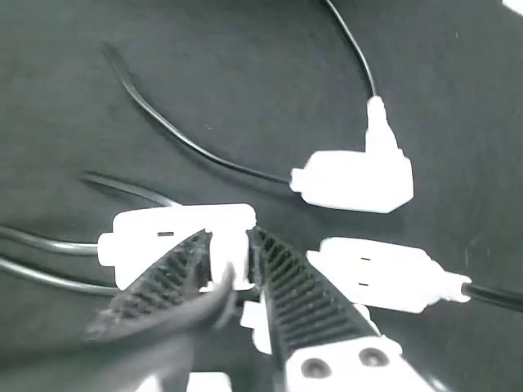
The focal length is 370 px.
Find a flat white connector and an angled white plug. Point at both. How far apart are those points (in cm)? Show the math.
Flat white connector: pixel (376, 273), depth ≈ 16.5 cm
Angled white plug: pixel (351, 180), depth ≈ 17.0 cm
Difference across the image ≈ 4.2 cm
Depth difference = 17.0 - 16.5 = 0.5 cm
Distance = sqrt(difference across the image^2 + depth difference^2) = sqrt(4.2^2 + 0.5^2) = 4.2 cm
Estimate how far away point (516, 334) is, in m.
0.19
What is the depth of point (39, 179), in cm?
18.2
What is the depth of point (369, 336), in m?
0.08
